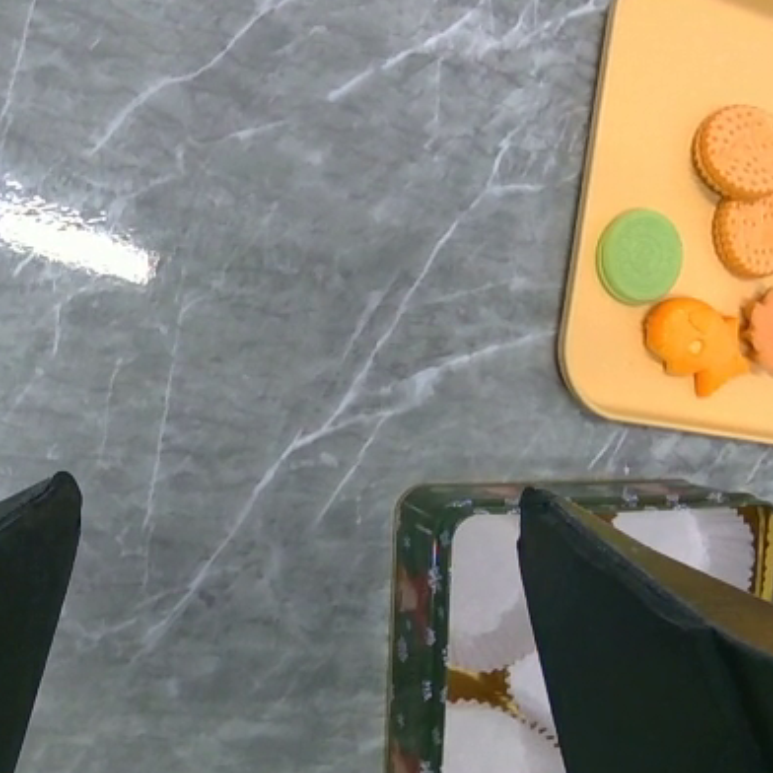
Query: How far do I shift left or right to line up with the yellow tray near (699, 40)?
Result: Estimate: 18.8 cm to the right.
Query: Distance from the end of the fingers to the orange cookie near (744, 152), please.
Result: The orange cookie near (744, 152) is 33.8 cm away.
Query: how much further does the gripper need to advance to be level with the yellow tray
Result: The yellow tray: 30.6 cm.
